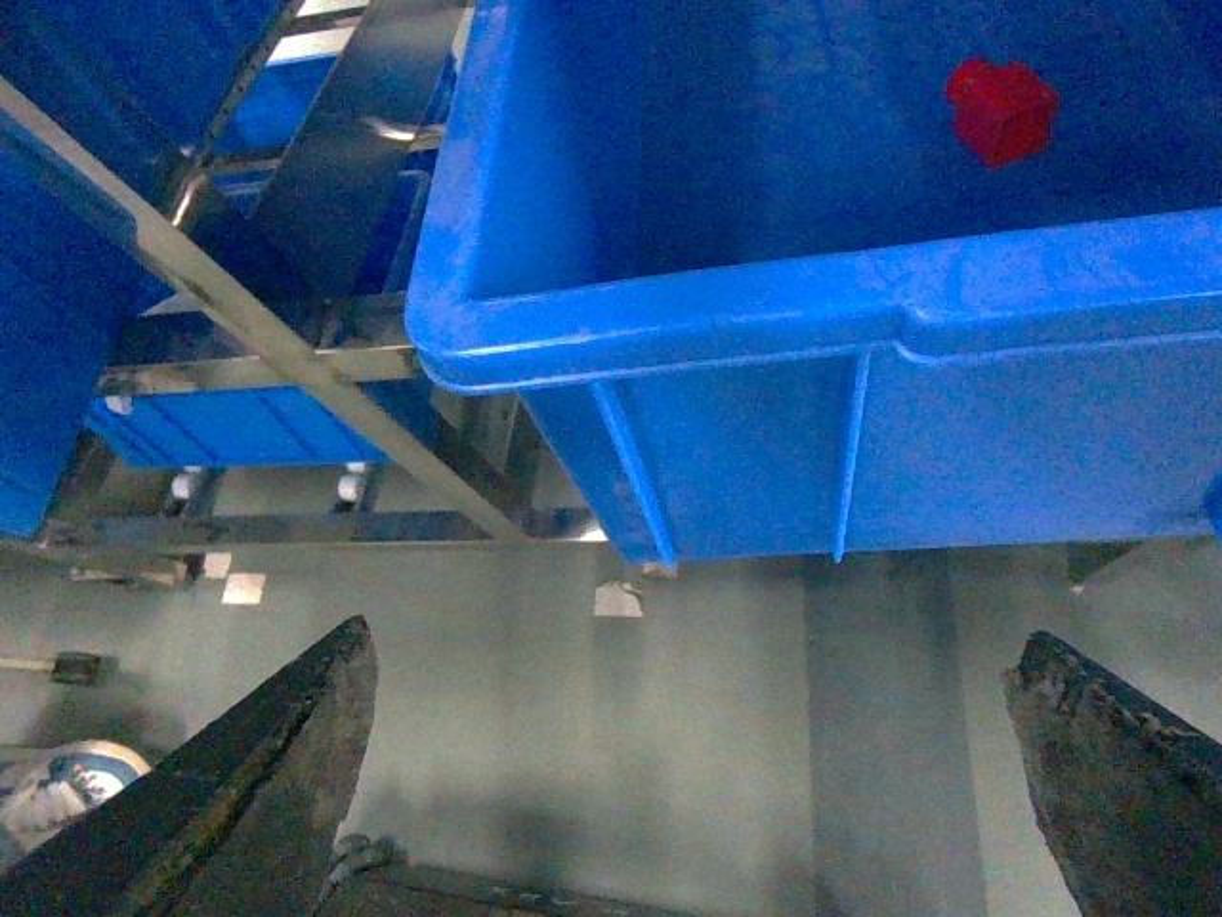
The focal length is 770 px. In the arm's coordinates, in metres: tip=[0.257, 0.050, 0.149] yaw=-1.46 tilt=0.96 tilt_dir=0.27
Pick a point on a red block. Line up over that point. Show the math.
Red block: at (997, 106)
Spot straight below the gripper: (800, 796)
Gap right in the picture ≈ 0.131 m
Gap up in the picture ≈ 0.310 m
Picture right, in the arm's axes = (cos(yaw), sin(yaw)) = (cos(-1.46), sin(-1.46)) = (0.111, -0.994)
Picture up, in the arm's axes = (-sin(yaw), cos(yaw)) = (0.994, 0.111)
Move = gap right × picture right + gap up × picture up = 0.131 × (0.111, -0.994) + 0.310 × (0.994, 0.111) = (0.323, -0.096) m
Goal = tip + move = (0.257, 0.050) + (0.323, -0.096) = (0.580, -0.046) m
Length of the move = √(0.323² + (-0.096)²) = 0.337 m
Lined up already (within 0.02 m)? 0.337 ≥ 0.02, so no
